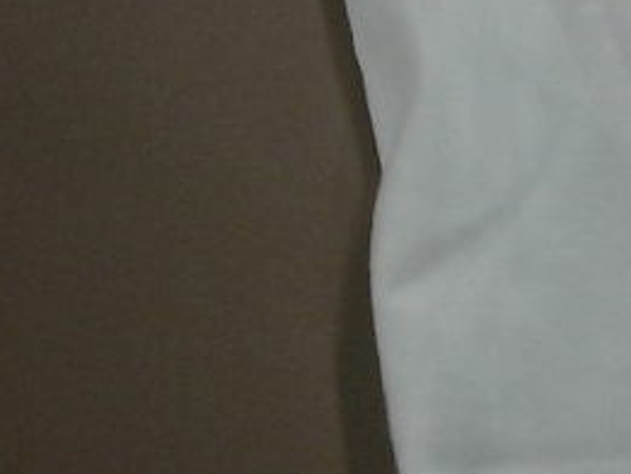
The estimated depth of the spot at pixel (93, 199) from the camera is 16.8 centimeters.
The depth of the spot at pixel (605, 10) is 16.8 centimeters.
Measured from the camera, the spot at pixel (629, 204) is 16.5 centimeters away.
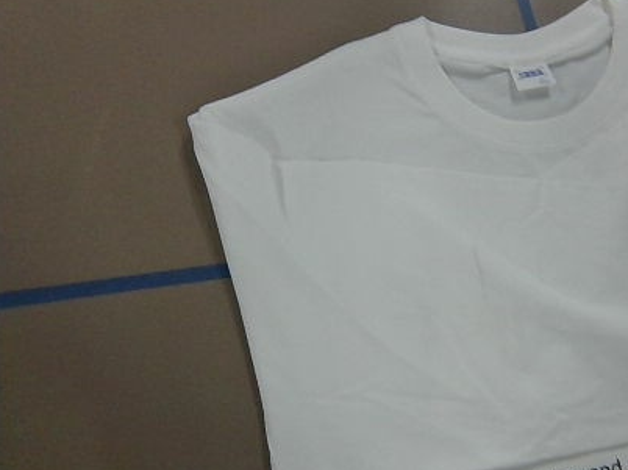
The estimated depth of the spot at pixel (455, 266) from the camera is 47.7 centimeters.
The depth of the spot at pixel (46, 467) is 43.1 centimeters.
Measured from the camera, the spot at pixel (281, 299) is 46.6 centimeters away.
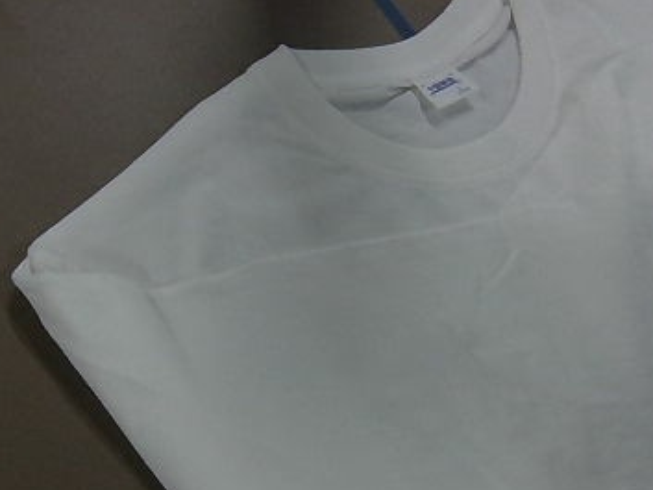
The estimated depth of the spot at pixel (450, 339) from the camera is 41.4 centimeters.
The depth of the spot at pixel (531, 139) is 49.2 centimeters.
Measured from the camera, the spot at pixel (346, 50) is 49.1 centimeters away.
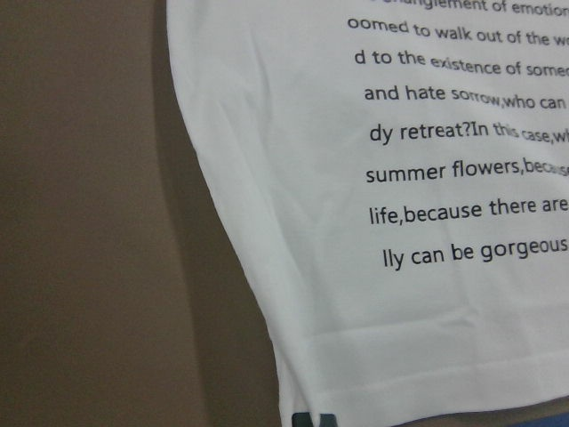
The estimated depth of the spot at pixel (168, 220) from the camera is 19.8 centimeters.
The depth of the spot at pixel (183, 253) is 19.6 centimeters.
Measured from the camera, the spot at pixel (196, 295) is 19.3 centimeters away.
